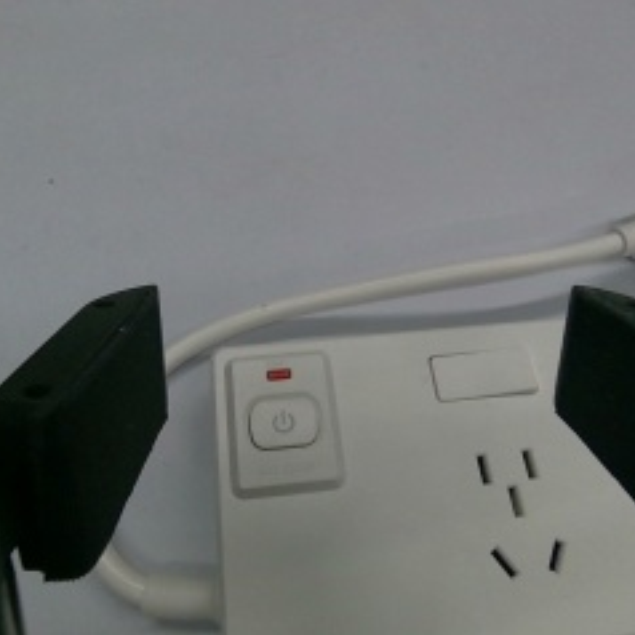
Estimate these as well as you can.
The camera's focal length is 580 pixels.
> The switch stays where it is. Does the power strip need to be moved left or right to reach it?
Left.
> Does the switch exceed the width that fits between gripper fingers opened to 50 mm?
No.
